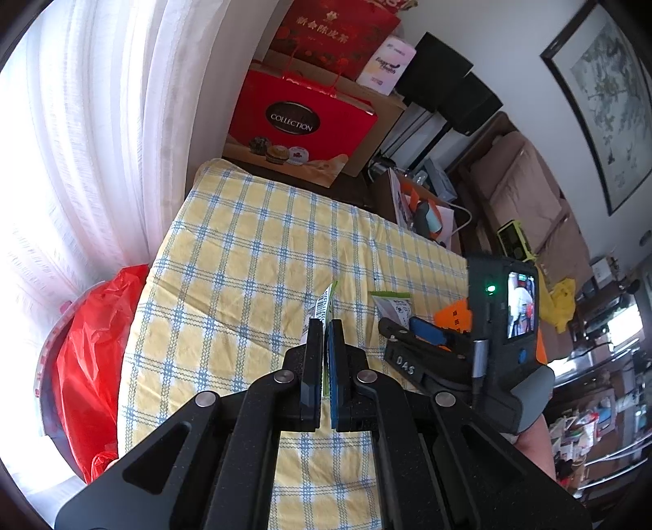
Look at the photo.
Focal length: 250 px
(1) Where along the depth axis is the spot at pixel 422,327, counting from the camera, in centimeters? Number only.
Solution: 25.2
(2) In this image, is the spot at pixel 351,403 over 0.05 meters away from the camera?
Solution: yes
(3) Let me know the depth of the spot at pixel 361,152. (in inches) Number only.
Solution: 25.5
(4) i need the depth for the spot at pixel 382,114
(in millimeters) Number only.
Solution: 539
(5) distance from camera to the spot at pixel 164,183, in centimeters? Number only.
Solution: 22.1
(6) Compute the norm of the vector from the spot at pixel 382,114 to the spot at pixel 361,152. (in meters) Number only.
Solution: 0.133
